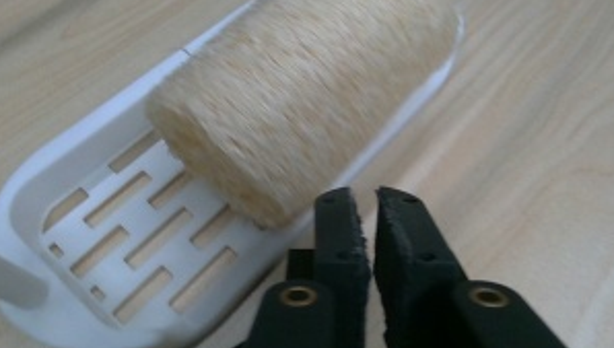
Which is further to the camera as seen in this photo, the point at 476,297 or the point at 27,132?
the point at 27,132

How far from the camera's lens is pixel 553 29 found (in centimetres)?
17.8

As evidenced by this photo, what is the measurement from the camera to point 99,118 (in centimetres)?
13.0

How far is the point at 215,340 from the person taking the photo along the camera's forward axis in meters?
0.115

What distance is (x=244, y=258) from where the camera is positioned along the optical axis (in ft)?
0.405

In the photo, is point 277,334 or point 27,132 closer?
point 277,334

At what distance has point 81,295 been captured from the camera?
0.379 feet

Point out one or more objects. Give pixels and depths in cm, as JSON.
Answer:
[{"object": "twine spool", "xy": [301, 79], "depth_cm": 10.6}, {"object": "white slotted tray", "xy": [58, 188], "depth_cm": 12.9}]

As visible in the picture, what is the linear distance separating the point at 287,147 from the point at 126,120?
0.057m

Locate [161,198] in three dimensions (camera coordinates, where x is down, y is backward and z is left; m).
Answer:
(0.007, -0.133, 0.043)

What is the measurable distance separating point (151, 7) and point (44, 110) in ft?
0.185

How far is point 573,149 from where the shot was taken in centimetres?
15.0

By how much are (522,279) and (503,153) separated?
4.3 cm

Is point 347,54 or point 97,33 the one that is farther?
point 97,33

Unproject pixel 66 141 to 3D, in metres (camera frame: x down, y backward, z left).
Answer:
(-0.009, -0.126, 0.066)

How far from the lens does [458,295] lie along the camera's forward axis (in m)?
0.069

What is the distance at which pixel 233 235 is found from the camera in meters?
0.128

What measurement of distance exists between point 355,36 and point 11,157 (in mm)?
112
